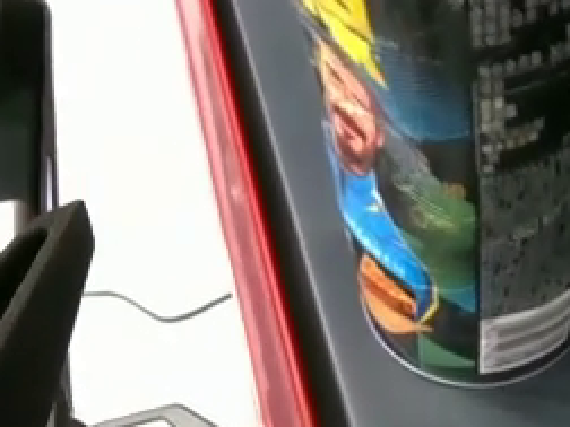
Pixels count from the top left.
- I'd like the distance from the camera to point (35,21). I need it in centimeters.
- Looks like 56.6 cm.
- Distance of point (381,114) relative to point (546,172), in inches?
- ~1.2 in
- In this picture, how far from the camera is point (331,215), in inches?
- Around 10.2 in.
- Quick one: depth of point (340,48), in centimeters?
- The depth is 11.4 cm.
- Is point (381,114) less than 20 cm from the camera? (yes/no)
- Yes.
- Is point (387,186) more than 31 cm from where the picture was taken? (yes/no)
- No.
